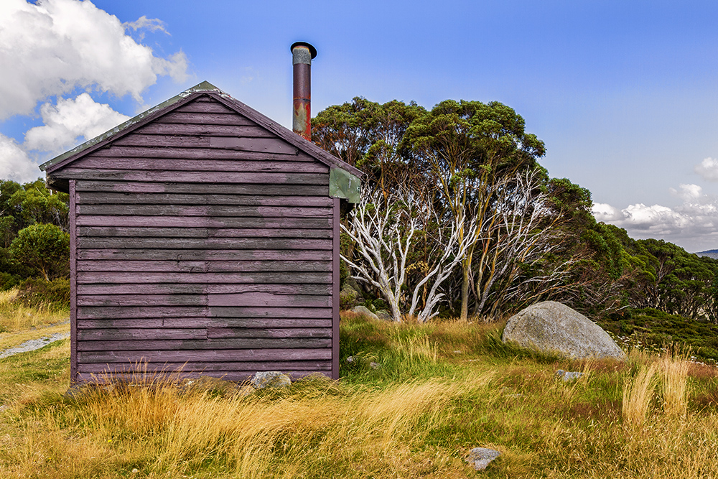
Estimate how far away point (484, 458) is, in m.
4.180
